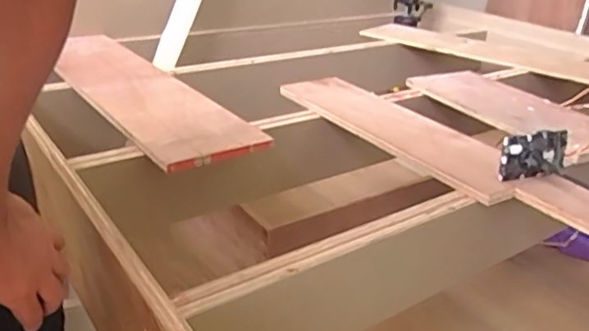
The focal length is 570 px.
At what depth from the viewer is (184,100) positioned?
1.11 metres

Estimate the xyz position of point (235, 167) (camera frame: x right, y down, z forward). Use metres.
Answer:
(-0.135, 0.005, 1.285)

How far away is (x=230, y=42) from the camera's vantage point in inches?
74.37

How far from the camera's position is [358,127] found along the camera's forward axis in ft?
3.43

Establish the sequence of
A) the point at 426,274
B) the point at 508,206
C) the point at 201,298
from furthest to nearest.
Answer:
1. the point at 426,274
2. the point at 508,206
3. the point at 201,298

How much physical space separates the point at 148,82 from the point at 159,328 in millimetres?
770

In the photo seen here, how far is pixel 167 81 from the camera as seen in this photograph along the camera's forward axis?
120.0 centimetres

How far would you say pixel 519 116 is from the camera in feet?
3.59

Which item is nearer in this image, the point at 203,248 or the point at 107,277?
the point at 107,277

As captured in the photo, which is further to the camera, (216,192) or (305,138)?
(216,192)

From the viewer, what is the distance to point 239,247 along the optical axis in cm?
129.7

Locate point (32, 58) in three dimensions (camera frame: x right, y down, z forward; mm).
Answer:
(-174, -71, 378)

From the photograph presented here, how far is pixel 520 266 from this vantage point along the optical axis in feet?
4.34

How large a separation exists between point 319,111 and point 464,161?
1.054 feet

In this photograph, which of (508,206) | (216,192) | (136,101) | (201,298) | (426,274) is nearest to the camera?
(201,298)

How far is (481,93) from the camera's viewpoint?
1206 millimetres

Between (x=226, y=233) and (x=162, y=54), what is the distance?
543 millimetres

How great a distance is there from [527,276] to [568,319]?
13.0cm

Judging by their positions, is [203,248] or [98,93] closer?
[98,93]

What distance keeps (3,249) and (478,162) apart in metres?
0.67

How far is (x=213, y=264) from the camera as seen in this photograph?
4.407 feet

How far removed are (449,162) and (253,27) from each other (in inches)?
46.20

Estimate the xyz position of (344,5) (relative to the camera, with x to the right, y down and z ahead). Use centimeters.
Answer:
(16.6, -53.8, 190.2)
